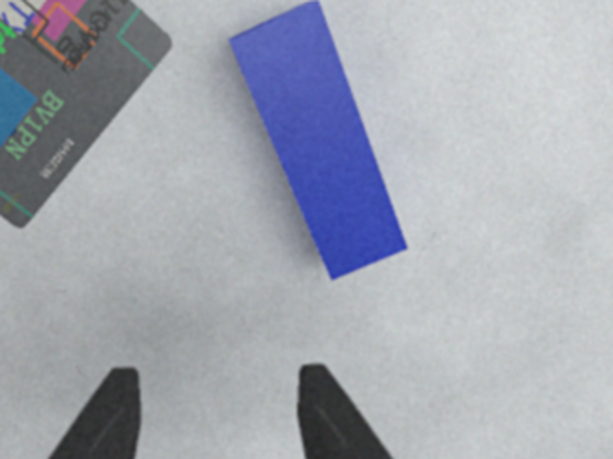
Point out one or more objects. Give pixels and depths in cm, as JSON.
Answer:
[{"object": "card", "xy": [30, 75], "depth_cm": 19.2}, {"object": "block", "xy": [319, 138], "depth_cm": 19.2}]

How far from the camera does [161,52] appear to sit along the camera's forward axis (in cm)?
19.6

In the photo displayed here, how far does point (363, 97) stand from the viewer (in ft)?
0.695

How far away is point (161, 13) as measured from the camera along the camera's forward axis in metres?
0.193

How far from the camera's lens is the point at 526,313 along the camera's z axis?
0.250 metres
